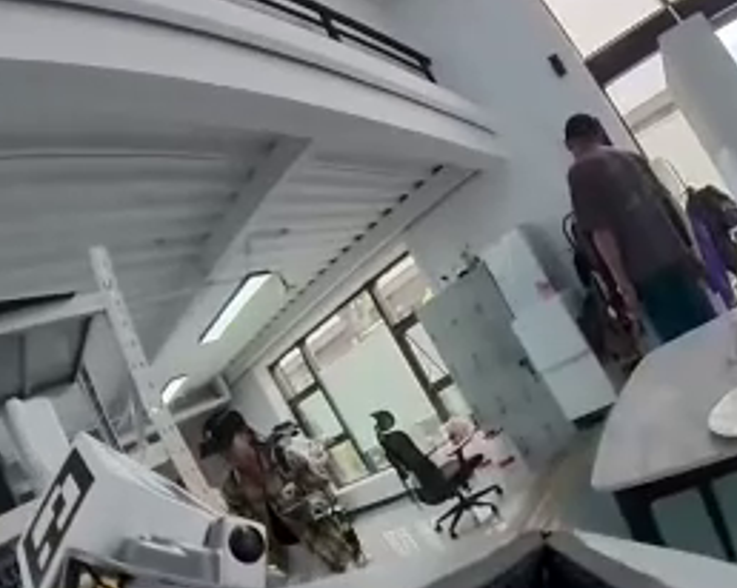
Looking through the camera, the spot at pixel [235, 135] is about 2.50m away.
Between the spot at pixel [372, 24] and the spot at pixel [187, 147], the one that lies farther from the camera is the spot at pixel [372, 24].
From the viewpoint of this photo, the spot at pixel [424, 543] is 3.32m away.
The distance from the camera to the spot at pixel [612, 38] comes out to 3.13m.
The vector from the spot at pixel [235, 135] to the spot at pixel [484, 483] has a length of 3.30m.
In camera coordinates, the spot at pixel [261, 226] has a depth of 3.64m.
